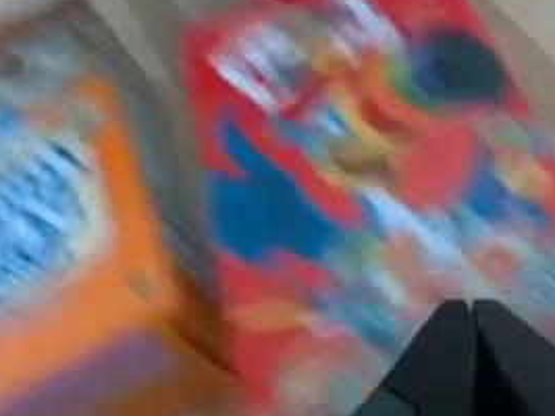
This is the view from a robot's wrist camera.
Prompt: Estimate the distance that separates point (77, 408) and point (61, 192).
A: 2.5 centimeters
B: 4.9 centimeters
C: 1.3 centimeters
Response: B

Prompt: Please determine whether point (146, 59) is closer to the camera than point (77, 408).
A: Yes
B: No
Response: B

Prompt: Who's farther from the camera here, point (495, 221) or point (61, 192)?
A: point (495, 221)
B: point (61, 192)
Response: B

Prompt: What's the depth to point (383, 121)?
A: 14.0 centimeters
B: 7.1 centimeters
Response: A

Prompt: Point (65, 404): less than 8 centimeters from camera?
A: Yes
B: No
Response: B

